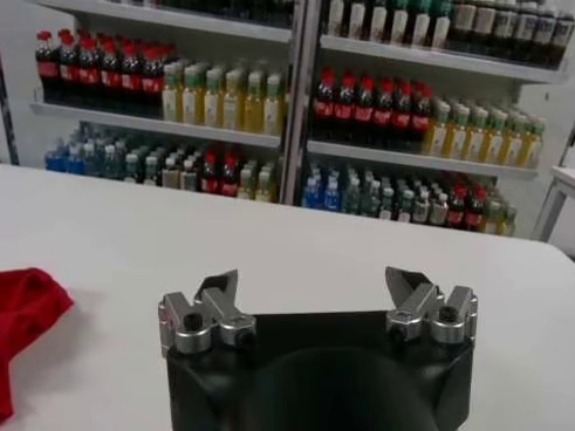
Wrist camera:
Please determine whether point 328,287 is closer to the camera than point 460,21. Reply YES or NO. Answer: YES
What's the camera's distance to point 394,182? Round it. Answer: Around 161 cm.
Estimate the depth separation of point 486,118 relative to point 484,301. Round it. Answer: Close to 89 cm.
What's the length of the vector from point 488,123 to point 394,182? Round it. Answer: Close to 43 cm.
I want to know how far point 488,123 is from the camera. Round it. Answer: Close to 137 cm.
